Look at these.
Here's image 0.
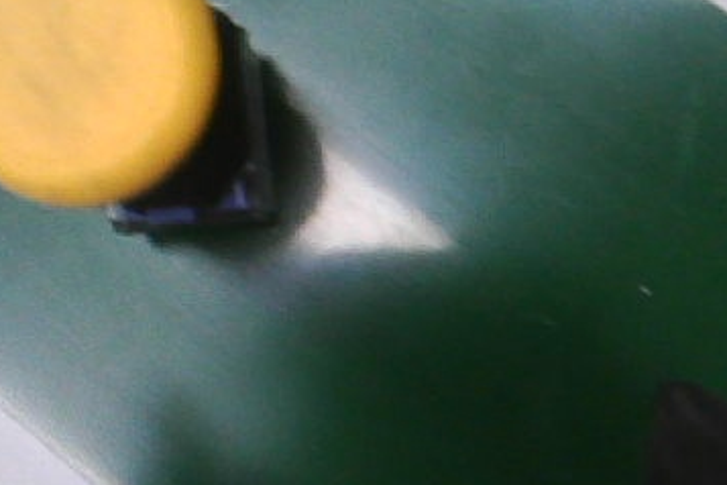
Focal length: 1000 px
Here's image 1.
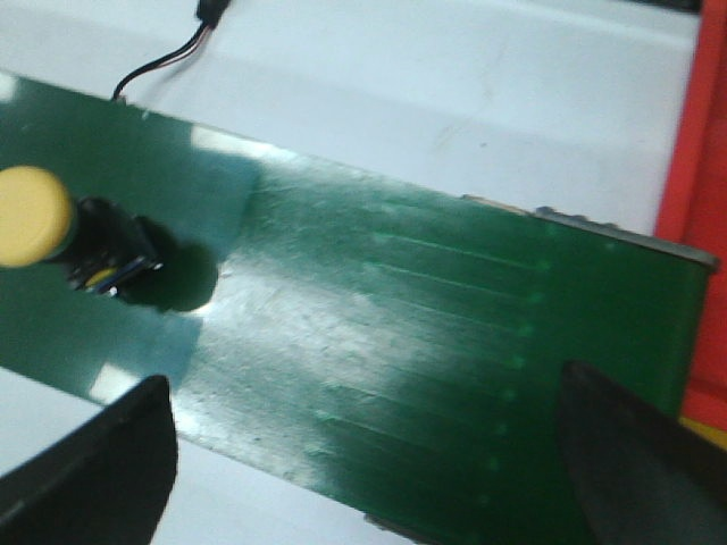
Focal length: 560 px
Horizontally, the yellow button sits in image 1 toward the left.
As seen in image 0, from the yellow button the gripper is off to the right.
